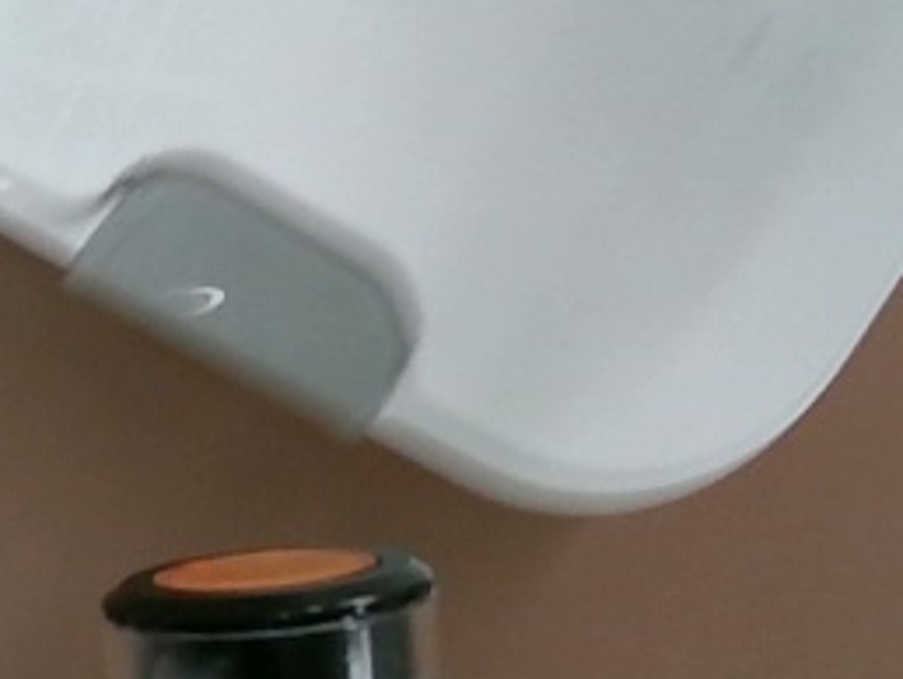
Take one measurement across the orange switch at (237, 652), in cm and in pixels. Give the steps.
Actual size ~ 3.3 cm
Opposite edges: (117, 652), (428, 652)
Apparent size = 428 - 117 = 311 px
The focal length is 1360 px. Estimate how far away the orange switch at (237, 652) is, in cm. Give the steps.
Depth = focal length * actual size / apparent size = 1360 * 3.3 / 311 = 14.4 cm
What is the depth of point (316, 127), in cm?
25.1
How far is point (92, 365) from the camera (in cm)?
40.8
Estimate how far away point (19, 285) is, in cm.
39.8
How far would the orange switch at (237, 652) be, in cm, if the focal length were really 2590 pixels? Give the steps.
Depth = focal length * actual size / apparent size = 2590 * 3.3 / 311 = 27.5 cm
